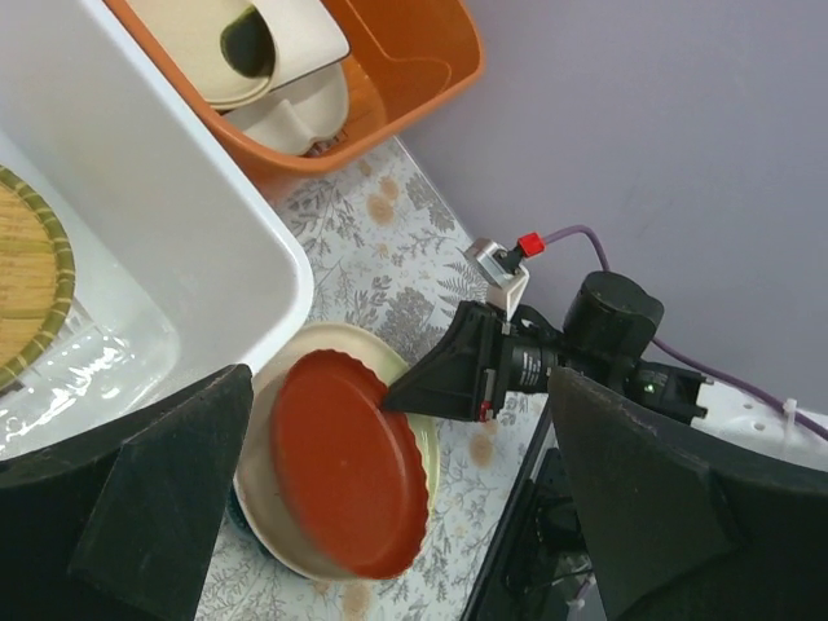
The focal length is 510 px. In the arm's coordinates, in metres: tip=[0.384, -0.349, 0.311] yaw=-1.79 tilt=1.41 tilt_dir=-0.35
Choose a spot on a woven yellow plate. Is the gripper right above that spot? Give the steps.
Woven yellow plate: pixel (35, 251)
Spot straight below the gripper: (127, 489)
Error right in the image ≈ -0.099 m
Error up in the image ≈ 0.126 m
Image right, in the arm's axes = (cos(yaw), sin(yaw)) = (cos(-1.79), sin(-1.79)) = (-0.217, -0.976)
Image up, in the arm's axes = (-sin(yaw), cos(yaw)) = (0.976, -0.217)
Move = error right × image right + error up × image up = -0.099 × (-0.217, -0.976) + 0.126 × (0.976, -0.217) = (0.144, 0.069) m
Target = tip + move = (0.384, -0.349) + (0.144, 0.069) = (0.528, -0.280) m
Length of the move = √(0.144² + 0.069²) = 0.160 m
Lined up (within 0.02 m)? 0.160 ≥ 0.02, so no
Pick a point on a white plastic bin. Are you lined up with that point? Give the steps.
White plastic bin: pixel (197, 278)
Spot straight below the gripper: (127, 489)
Error right in the image ≈ -0.011 m (measured parallel to the ground, though from here the point appears right of the landing spot)
Error up in the image ≈ 0.122 m
Image right, in the arm's axes = (cos(yaw), sin(yaw)) = (cos(-1.79), sin(-1.79)) = (-0.217, -0.976)
Image up, in the arm's axes = (-sin(yaw), cos(yaw)) = (0.976, -0.217)
Move = error right × image right + error up × image up = -0.011 × (-0.217, -0.976) + 0.122 × (0.976, -0.217) = (0.121, -0.016) m
Target = tip + move = (0.384, -0.349) + (0.121, -0.016) = (0.505, -0.365) m
Length of the move = √(0.121² + (-0.016)²) = 0.122 m
Lined up (within 0.02 m)? 0.122 ≥ 0.02, so no
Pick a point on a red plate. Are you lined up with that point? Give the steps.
Red plate: pixel (346, 456)
Spot straight below the gripper: (127, 489)
Error right in the image ≈ 0.138 m
Error up in the image ≈ 0.035 m
Image right, in the arm's axes = (cos(yaw), sin(yaw)) = (cos(-1.79), sin(-1.79)) = (-0.217, -0.976)
Image up, in the arm's axes = (-sin(yaw), cos(yaw)) = (0.976, -0.217)
Move = error right × image right + error up × image up = 0.138 × (-0.217, -0.976) + 0.035 × (0.976, -0.217) = (0.004, -0.142) m
Target = tip + move = (0.384, -0.349) + (0.004, -0.142) = (0.388, -0.491) m
Length of the move = √(0.004² + (-0.142)²) = 0.142 m
Lined up (within 0.02 m)? 0.142 ≥ 0.02, so no
